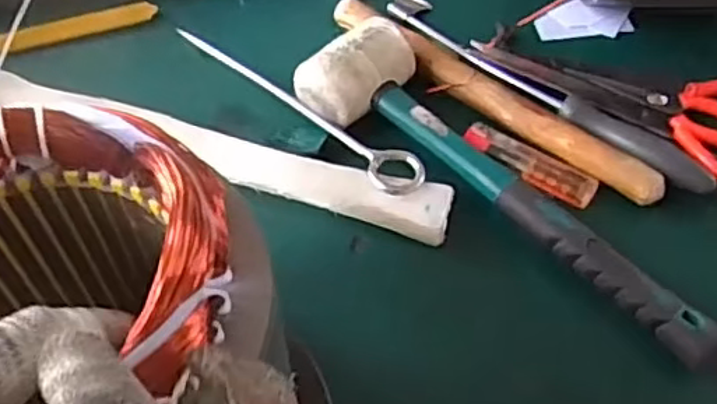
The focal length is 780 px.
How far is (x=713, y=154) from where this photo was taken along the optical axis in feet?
1.57

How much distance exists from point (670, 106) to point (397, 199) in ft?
0.62

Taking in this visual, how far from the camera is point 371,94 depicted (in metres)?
0.48

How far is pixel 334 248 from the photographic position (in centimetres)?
44.7

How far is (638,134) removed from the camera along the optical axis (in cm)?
47.8

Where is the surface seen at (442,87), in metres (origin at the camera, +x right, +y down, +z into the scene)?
(0.055, -0.074, 0.504)

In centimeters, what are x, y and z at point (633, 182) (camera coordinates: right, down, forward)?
(16.2, -1.2, 45.0)

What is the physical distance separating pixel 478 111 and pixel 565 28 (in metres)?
0.11

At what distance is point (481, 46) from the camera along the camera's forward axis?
1.730 feet

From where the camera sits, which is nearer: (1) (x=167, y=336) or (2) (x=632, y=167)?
(1) (x=167, y=336)

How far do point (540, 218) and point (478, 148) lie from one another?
6.4 cm

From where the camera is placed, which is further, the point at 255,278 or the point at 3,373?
the point at 255,278

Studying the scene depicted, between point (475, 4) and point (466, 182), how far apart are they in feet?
0.59

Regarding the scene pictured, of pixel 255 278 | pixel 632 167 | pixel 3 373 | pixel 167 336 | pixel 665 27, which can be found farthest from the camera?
pixel 665 27

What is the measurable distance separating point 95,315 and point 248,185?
0.23 meters

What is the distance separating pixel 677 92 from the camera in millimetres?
490

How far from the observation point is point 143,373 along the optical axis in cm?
22.6

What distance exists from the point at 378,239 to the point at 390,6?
193 mm

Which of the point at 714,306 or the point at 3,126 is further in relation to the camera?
the point at 714,306

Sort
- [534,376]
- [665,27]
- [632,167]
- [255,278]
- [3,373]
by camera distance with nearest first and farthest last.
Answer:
1. [3,373]
2. [255,278]
3. [534,376]
4. [632,167]
5. [665,27]

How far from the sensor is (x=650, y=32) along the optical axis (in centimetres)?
55.7

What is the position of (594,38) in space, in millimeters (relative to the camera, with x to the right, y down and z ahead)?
(167, -116, 543)

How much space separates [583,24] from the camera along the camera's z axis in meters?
0.55
